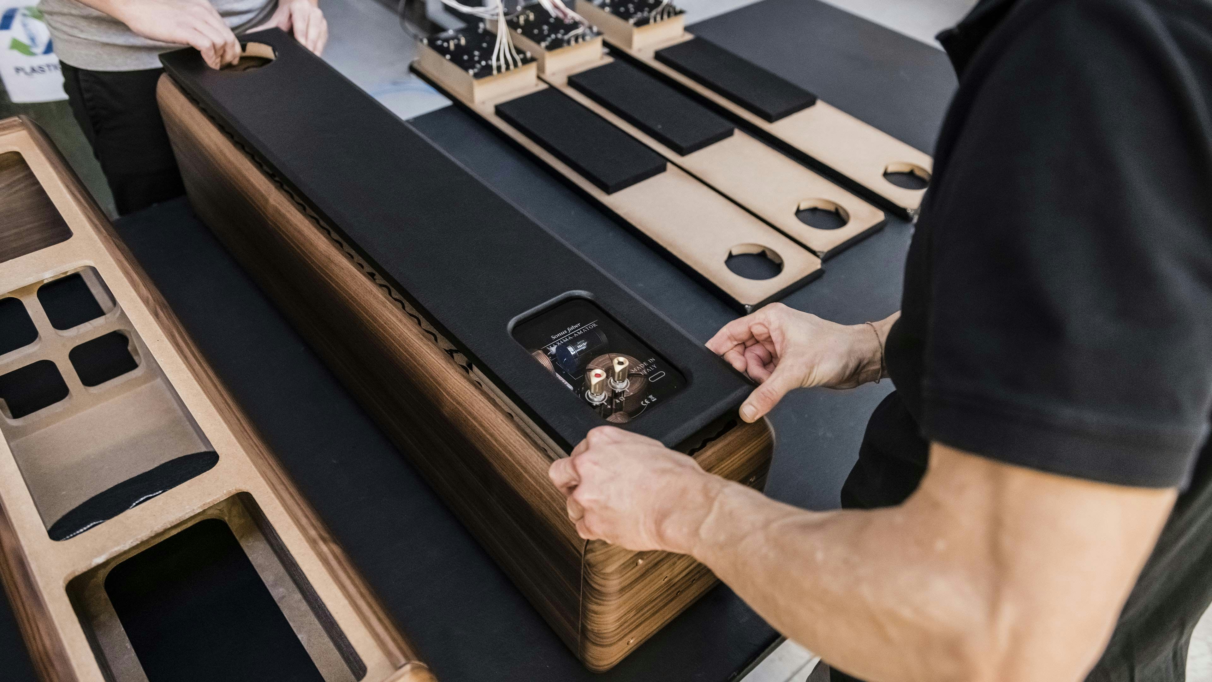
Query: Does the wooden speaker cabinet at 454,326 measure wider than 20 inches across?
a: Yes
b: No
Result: b
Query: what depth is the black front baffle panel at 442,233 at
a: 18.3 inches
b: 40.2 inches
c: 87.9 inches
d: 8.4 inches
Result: b
